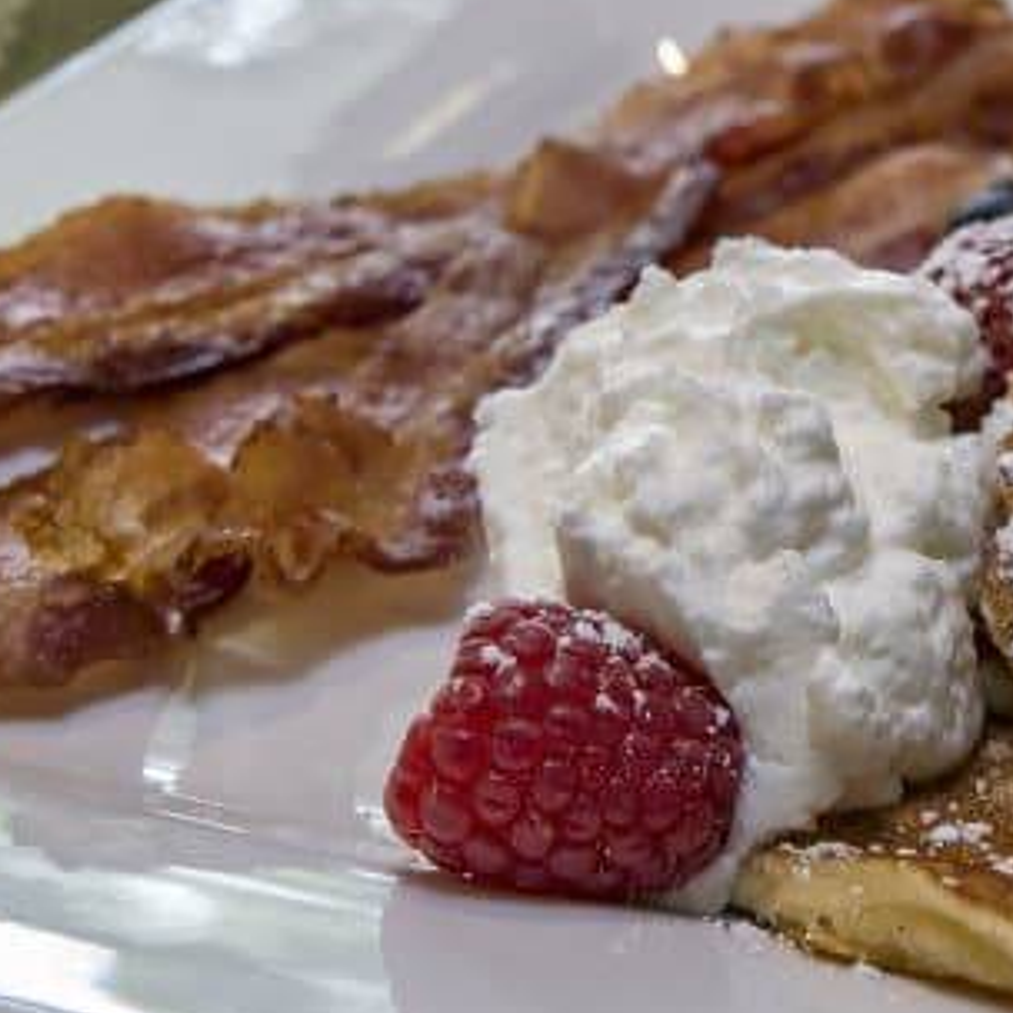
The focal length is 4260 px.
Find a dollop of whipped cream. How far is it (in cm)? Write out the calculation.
Pixel: (768, 514)
Opposite edges: (654, 274), (894, 794)
Span in pixels = √((894 - 654)² + (794 - 274)²) = 573 px
Actual span ≈ 4.1 cm
Distance from the camera = focal length × actual span / span in pixels = 4260 × 4.1 / 573 = 30.5 cm
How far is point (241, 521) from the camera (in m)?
0.320
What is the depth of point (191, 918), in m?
0.275
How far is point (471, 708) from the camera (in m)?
0.286
